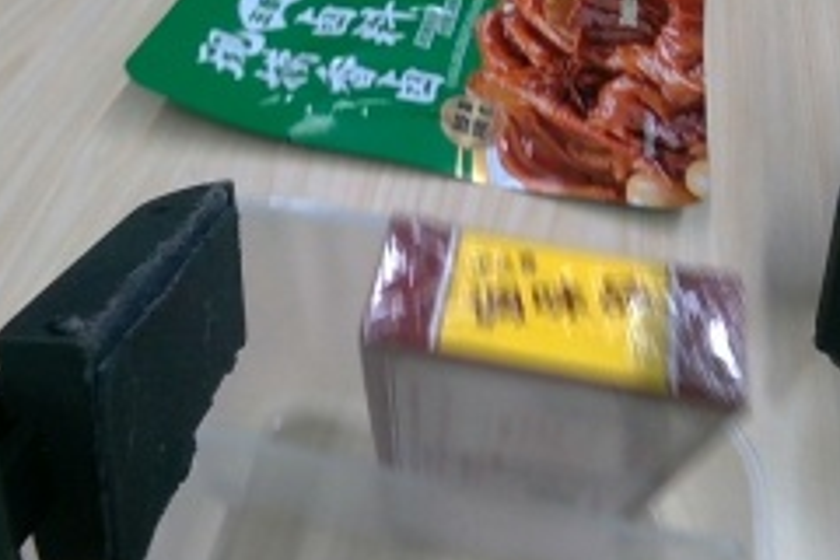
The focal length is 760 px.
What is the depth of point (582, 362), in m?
0.116
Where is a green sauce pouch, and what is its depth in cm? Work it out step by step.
Position in the image: (484, 61)
Edges: (177, 2), (701, 93)
Size in pixels = sqrt((701 - 177)^2 + (93 - 2)^2) = 532 px
Physical size: about 22.7 cm
Depth = focal length * physical size / size in pixels = 760 * 22.7 / 532 = 32.4 cm
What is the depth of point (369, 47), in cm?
32.4
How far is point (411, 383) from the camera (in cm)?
12.9
